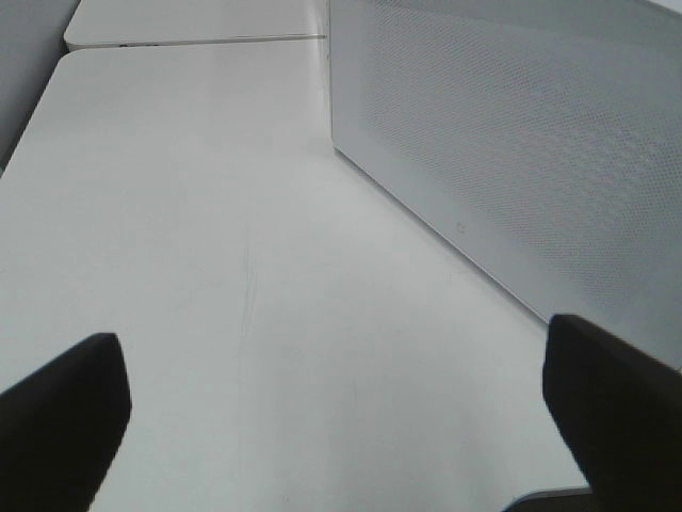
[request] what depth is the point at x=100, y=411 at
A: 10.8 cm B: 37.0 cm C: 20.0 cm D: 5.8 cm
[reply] A: 10.8 cm
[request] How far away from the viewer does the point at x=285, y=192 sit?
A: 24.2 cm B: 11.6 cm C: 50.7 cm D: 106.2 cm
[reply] C: 50.7 cm
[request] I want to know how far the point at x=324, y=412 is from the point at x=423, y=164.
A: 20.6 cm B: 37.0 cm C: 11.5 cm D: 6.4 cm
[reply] A: 20.6 cm
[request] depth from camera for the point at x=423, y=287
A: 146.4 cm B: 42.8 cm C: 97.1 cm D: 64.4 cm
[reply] B: 42.8 cm
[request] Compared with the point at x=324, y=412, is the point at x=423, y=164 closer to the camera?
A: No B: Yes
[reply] A: No
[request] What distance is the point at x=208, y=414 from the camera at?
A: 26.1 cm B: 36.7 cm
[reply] B: 36.7 cm
